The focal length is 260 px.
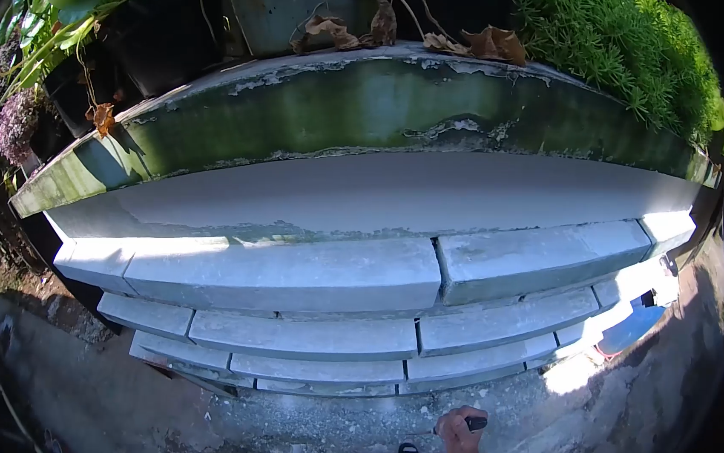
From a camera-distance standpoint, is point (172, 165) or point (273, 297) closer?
point (172, 165)

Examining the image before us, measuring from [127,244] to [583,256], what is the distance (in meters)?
0.956

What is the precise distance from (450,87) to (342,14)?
140mm

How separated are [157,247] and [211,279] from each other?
0.621 ft

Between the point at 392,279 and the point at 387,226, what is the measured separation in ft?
0.270

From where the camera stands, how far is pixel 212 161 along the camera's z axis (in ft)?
0.663

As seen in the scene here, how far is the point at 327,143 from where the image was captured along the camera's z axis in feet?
0.652

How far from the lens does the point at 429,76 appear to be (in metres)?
0.158

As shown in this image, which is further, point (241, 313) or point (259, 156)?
point (241, 313)

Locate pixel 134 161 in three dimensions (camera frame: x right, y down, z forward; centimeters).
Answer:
(-23.7, -6.9, 19.0)

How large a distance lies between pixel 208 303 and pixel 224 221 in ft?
0.506

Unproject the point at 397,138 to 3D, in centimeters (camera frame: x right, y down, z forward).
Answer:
(2.9, -6.8, 19.5)

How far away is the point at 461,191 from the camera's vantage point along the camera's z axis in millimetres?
388

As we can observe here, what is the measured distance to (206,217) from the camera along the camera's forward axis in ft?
1.251

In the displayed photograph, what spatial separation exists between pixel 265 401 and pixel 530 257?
5.198 ft

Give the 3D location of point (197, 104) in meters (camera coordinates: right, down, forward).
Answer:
(-0.130, -0.098, 0.162)

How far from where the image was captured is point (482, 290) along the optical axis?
365mm

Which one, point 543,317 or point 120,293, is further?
point 120,293

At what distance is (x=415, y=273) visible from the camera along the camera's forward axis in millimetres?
362

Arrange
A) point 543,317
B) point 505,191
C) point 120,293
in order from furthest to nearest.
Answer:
1. point 120,293
2. point 543,317
3. point 505,191

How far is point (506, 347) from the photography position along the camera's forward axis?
754 millimetres

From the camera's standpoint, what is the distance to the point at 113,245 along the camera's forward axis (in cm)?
42.9

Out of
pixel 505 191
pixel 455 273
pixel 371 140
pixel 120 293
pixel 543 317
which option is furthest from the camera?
pixel 120 293
